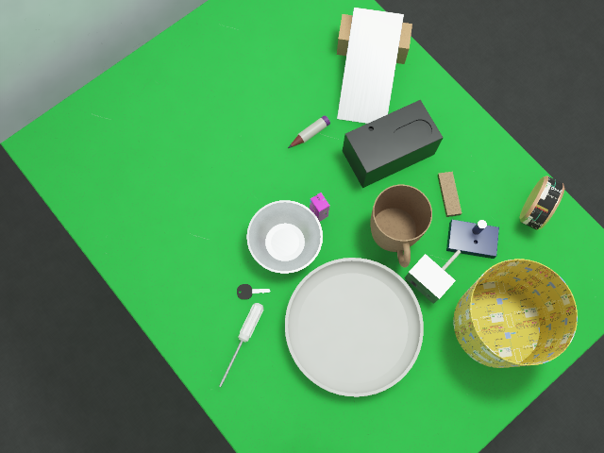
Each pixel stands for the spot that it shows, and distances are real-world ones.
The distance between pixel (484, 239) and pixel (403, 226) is 0.133 meters.
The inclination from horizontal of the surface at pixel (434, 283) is 0°.
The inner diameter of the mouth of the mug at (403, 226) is 0.087 meters.
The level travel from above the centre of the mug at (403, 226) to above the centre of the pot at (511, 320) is 0.223 meters.
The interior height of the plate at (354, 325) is 0.021 meters.
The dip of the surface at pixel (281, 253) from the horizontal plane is 1°.
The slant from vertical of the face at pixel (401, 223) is 90°.
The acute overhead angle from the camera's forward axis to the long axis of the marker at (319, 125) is 50°.
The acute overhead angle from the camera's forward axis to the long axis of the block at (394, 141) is 62°.
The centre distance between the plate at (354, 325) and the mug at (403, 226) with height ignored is 0.178 meters.
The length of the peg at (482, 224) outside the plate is 0.036 meters.
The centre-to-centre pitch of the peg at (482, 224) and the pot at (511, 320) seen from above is 0.153 meters.
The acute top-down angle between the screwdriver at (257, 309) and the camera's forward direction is 23°.
